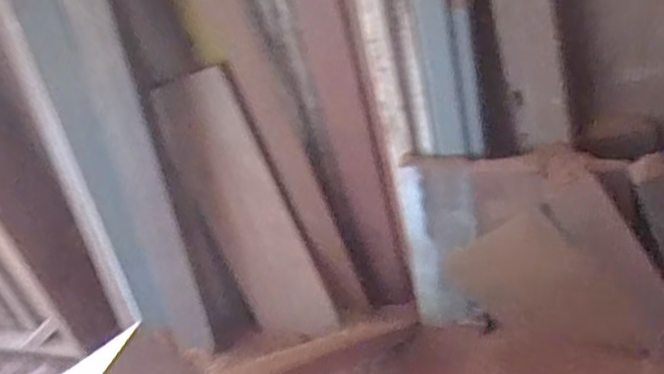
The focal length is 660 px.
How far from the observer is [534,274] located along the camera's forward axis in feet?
4.498

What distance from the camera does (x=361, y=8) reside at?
48.32 inches

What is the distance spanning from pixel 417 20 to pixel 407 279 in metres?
0.606

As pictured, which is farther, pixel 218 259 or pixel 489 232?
pixel 218 259

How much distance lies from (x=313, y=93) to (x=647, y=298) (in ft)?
2.578

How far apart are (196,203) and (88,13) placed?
0.479m

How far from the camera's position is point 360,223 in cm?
149.4

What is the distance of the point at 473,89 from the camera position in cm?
136.2

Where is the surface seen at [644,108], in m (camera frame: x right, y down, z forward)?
(0.591, -0.148, 1.251)

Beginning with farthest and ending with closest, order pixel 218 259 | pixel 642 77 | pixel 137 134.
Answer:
pixel 218 259 → pixel 137 134 → pixel 642 77

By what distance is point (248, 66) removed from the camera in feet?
4.231

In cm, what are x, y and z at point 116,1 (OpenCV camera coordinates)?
(-40.8, -35.0, 125.1)

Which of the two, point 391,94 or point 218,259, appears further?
point 218,259

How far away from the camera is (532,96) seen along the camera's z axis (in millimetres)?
1226

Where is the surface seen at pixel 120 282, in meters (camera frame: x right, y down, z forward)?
(-0.472, 0.214, 1.476)

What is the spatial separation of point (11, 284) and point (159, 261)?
0.532m

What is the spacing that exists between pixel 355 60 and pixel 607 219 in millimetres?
574

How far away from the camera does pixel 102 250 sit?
1.458 metres

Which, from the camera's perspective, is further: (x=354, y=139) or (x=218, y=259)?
(x=218, y=259)

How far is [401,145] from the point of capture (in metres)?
1.358

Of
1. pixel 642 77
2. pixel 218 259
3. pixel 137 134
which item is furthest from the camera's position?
pixel 218 259

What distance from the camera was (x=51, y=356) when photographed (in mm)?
1789

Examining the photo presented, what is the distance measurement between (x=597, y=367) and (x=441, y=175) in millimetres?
535
